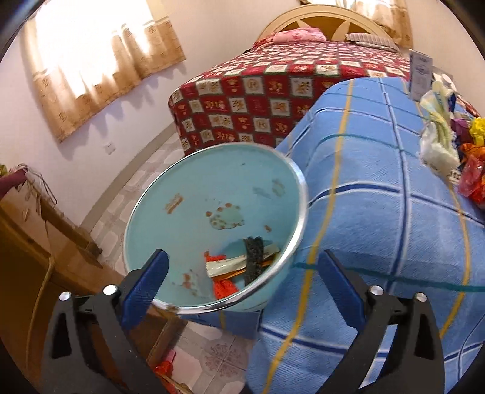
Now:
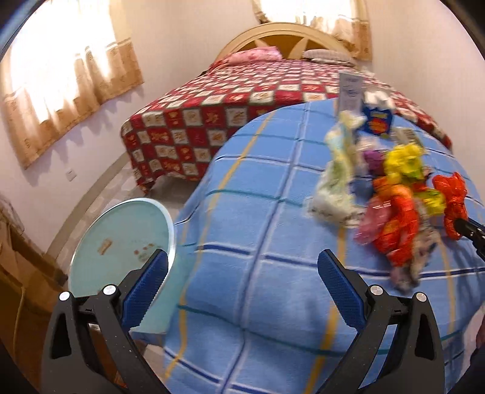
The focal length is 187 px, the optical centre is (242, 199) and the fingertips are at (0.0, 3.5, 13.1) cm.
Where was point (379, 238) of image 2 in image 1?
[476, 190]
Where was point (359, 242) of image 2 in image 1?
[462, 194]
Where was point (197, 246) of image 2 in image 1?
[322, 192]
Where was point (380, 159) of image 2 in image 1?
[466, 127]
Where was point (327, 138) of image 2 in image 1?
[423, 103]
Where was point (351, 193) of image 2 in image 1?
[454, 149]
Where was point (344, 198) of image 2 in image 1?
[452, 152]
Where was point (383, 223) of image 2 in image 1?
[478, 177]
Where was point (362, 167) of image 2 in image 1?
[451, 132]
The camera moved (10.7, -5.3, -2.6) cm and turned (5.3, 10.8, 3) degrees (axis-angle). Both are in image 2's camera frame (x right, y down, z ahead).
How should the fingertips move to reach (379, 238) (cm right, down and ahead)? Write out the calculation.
In image 1: (476, 190)
Lens distortion: too large to triangulate
Depth ≈ 14.5 cm
Right of the camera ≈ 13.4 cm
Down from the camera ≈ 3.8 cm
From the fingertips = (right, down, depth) - fingertips = (13.4, 3.8, 14.5) - (0.0, 3.5, 13.1) = (13.4, 0.3, 1.4) cm
Between the fingers? no
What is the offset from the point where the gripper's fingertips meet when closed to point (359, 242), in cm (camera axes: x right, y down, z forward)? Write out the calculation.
In image 1: (462, 194)
Lens distortion: too large to triangulate
Depth ≈ 16.7 cm
Right of the camera ≈ 12.3 cm
Down from the camera ≈ 4.6 cm
From the fingertips = (right, down, depth) - fingertips = (12.3, 4.6, 16.7) - (0.0, 3.5, 13.1) = (12.3, 1.1, 3.6) cm
Between the fingers? no
